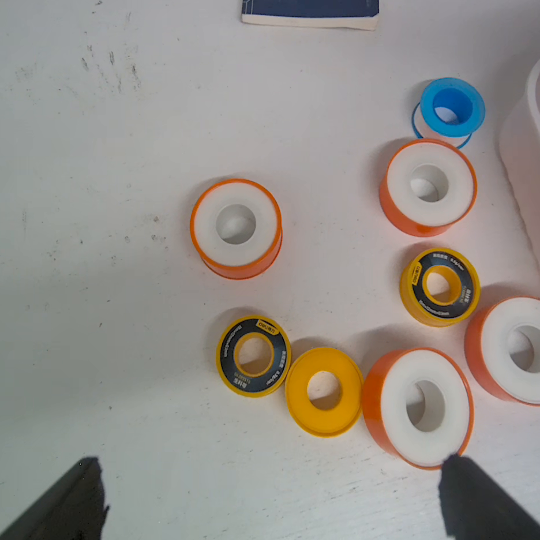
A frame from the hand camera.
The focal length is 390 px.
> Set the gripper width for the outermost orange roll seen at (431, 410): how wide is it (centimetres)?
7.6
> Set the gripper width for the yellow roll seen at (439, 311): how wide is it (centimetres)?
5.9
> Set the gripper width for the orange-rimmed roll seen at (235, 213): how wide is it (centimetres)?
6.9
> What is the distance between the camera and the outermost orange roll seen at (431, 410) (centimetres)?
27.0
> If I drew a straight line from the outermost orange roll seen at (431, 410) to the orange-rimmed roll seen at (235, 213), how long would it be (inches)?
7.8
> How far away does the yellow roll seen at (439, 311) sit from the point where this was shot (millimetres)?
286
